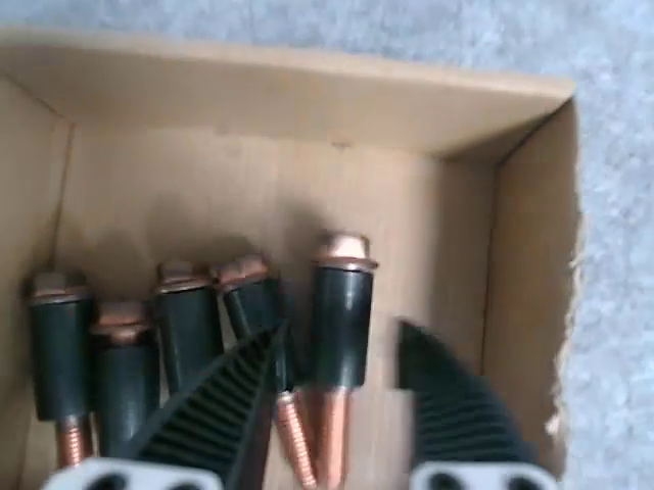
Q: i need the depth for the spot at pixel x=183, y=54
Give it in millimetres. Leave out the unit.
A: 118
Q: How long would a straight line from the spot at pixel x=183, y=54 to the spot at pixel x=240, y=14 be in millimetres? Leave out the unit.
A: 68
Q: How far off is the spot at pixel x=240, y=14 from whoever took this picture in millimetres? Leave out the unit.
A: 174
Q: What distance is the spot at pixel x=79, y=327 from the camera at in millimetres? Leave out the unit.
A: 142
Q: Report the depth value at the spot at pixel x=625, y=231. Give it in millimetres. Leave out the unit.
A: 168
